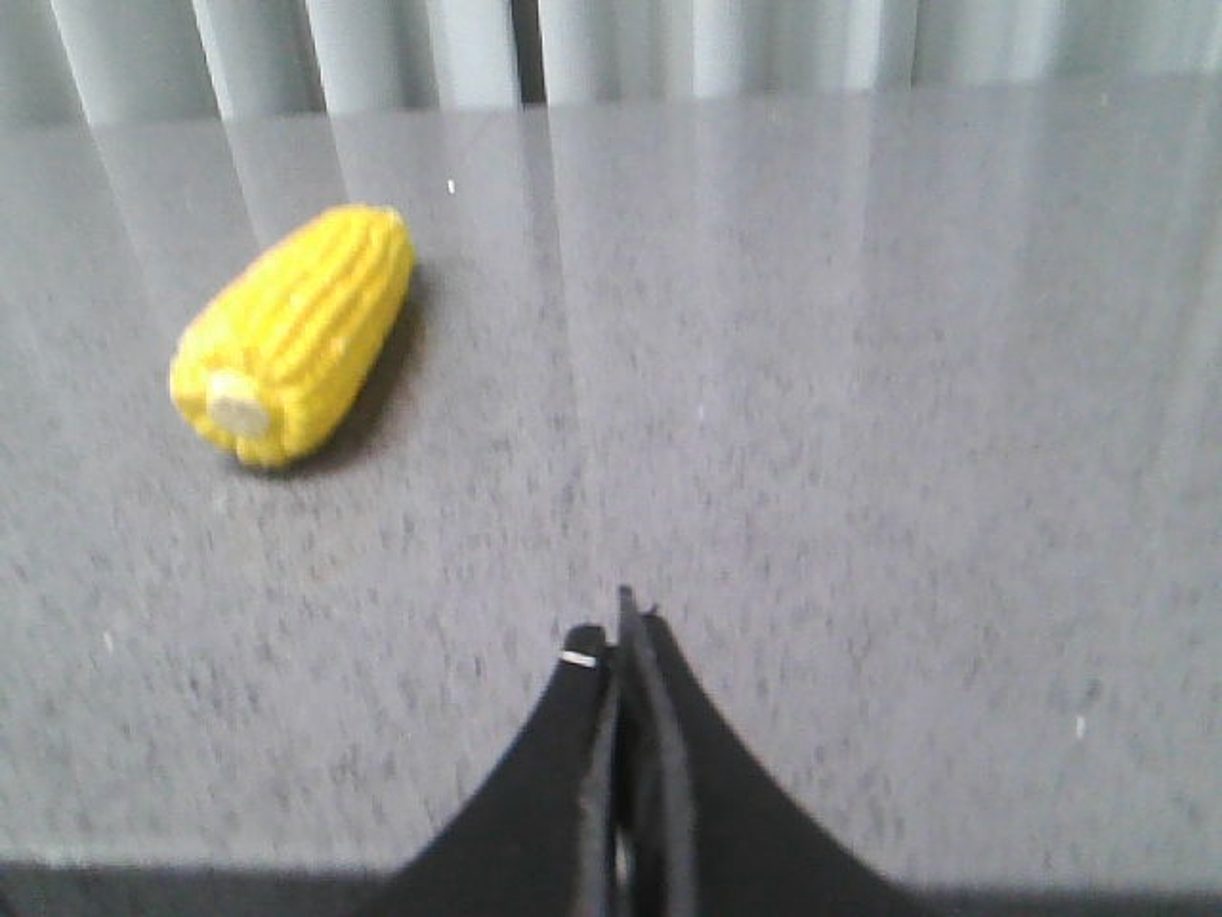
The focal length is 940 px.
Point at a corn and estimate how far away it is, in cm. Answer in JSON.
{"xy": [273, 362], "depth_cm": 27.4}
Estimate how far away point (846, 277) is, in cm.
40.3
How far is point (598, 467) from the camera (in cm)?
28.6
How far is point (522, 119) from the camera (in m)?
0.696
